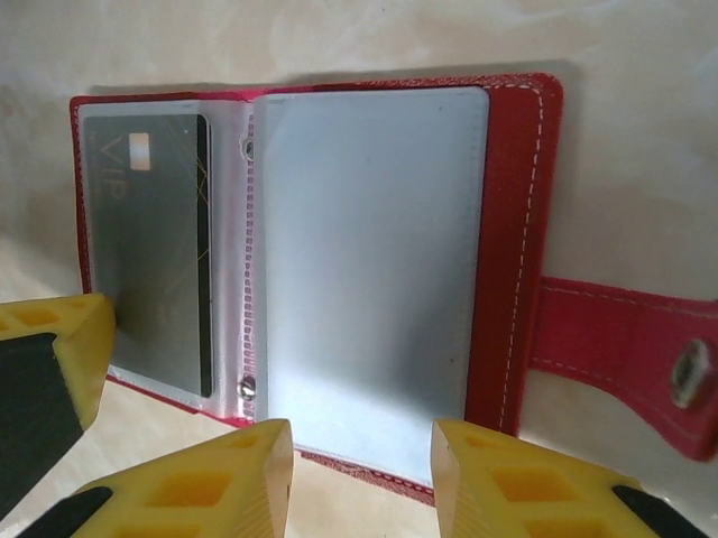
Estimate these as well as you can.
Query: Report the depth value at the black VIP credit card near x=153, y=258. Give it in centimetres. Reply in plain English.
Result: Looking through the camera, the black VIP credit card near x=153, y=258 is about 14.0 centimetres away.
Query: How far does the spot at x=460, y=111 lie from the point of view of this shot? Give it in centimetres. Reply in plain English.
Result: The spot at x=460, y=111 lies at roughly 9.3 centimetres from the camera.
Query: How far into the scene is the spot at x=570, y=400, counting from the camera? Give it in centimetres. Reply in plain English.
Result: In this image, the depth of the spot at x=570, y=400 is roughly 9.8 centimetres.
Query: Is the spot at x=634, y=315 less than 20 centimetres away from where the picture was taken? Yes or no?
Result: yes
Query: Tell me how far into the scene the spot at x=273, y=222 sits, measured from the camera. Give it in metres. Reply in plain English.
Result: The spot at x=273, y=222 lies at roughly 0.119 metres from the camera.
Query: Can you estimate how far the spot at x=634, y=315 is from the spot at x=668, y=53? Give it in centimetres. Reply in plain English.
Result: Straight-line distance, the spot at x=668, y=53 to the spot at x=634, y=315: 5.1 centimetres.
